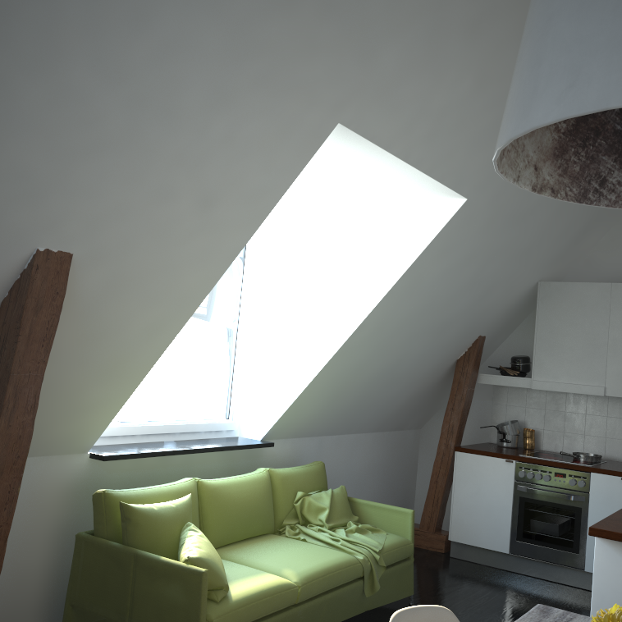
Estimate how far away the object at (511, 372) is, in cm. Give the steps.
Edge pixels: (495, 369), (526, 376)
True size ≈ 28.1 cm
Size in pixels = sqrt((526 - 495)^2 + (376 - 369)^2) = 32 px
Focal length ≈ 730 px
Depth = focal length * true size / size in pixels = 730 * 28.1 / 32 = 641.0 cm
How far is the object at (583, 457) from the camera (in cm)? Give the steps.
Edge pixels: (559, 453), (601, 457)
True size ≈ 34.7 cm
Size in pixels = sqrt((601 - 559)^2 + (457 - 453)^2) = 42 px
Depth = focal length * true size / size in pixels = 730 * 34.7 / 42 = 603.1 cm
